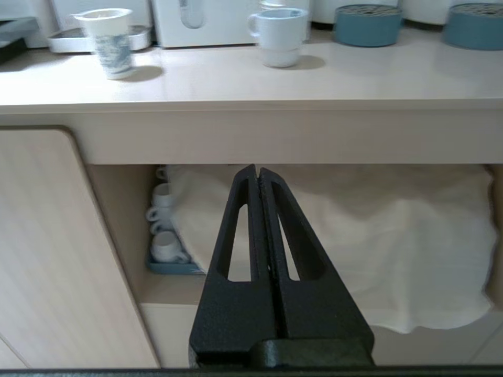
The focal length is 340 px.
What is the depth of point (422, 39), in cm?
63.8
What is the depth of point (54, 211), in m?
0.59
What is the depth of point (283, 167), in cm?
78.8
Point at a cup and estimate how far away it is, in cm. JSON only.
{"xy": [277, 25], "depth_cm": 49.8}
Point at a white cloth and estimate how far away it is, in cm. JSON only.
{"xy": [398, 216], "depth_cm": 69.7}
